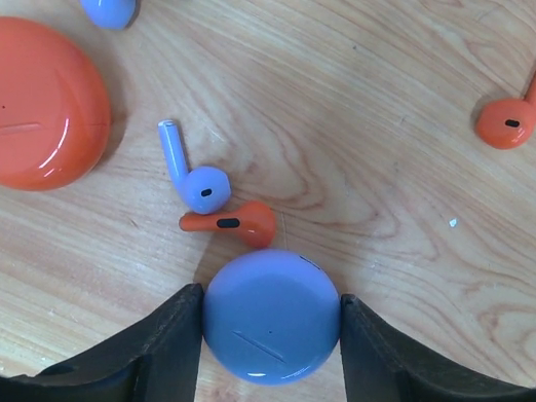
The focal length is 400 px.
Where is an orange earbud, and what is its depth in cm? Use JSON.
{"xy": [507, 120], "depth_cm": 12.5}
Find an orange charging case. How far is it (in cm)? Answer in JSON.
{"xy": [26, 113], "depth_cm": 11.3}
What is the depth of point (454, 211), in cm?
14.3
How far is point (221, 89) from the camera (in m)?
0.131
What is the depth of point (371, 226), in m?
0.144
